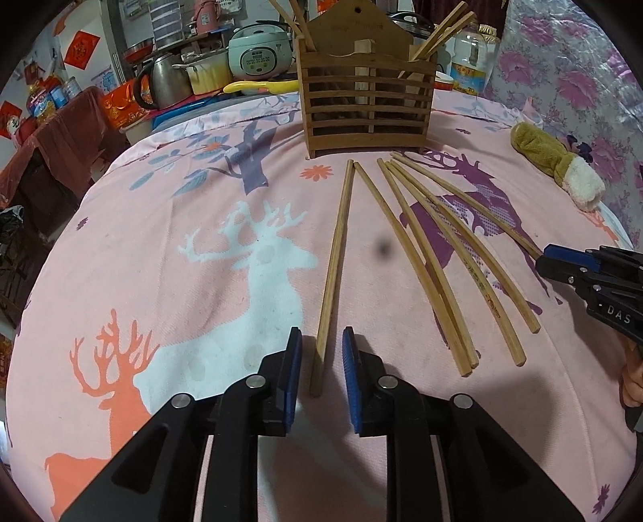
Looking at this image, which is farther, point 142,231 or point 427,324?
point 142,231

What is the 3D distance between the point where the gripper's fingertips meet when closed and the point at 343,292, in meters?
0.029

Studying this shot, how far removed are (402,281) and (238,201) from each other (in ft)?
0.484

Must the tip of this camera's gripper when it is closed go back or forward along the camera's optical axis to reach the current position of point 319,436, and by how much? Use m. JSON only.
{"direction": "back", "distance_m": 0.034}

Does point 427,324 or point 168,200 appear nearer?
point 427,324

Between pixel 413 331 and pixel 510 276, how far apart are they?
0.097 m

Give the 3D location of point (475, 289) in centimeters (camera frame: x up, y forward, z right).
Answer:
(-1.1, 14.1, 10.1)

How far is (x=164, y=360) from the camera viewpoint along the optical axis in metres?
0.117

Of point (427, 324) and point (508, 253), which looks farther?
point (508, 253)

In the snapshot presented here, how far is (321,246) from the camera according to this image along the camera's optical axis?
0.165 metres

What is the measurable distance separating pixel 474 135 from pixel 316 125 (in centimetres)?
27.6

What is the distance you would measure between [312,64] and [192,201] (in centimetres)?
17.4

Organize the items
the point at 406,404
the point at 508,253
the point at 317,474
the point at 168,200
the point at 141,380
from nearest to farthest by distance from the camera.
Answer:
the point at 406,404, the point at 317,474, the point at 141,380, the point at 508,253, the point at 168,200

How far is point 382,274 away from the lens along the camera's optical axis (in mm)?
150

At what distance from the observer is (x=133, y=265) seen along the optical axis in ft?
0.531

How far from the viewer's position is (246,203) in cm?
19.6

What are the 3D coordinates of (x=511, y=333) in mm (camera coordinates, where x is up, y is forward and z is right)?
(-37, 118, 117)

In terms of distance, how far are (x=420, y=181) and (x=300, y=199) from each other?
117mm

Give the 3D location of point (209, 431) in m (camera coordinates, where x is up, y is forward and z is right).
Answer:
(-0.052, 0.063, -0.037)

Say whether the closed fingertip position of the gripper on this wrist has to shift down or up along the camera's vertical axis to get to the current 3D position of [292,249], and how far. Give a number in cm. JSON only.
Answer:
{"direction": "up", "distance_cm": 5.1}

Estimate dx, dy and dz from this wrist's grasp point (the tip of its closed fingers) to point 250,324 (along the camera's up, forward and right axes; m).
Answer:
(0.006, 0.002, -0.040)

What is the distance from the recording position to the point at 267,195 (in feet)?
0.660

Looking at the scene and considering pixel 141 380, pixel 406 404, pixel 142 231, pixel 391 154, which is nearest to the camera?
pixel 406 404

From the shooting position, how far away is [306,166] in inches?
9.10

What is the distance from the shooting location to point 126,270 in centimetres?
16.0

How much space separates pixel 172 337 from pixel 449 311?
0.167 metres

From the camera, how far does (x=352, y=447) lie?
0.305 ft
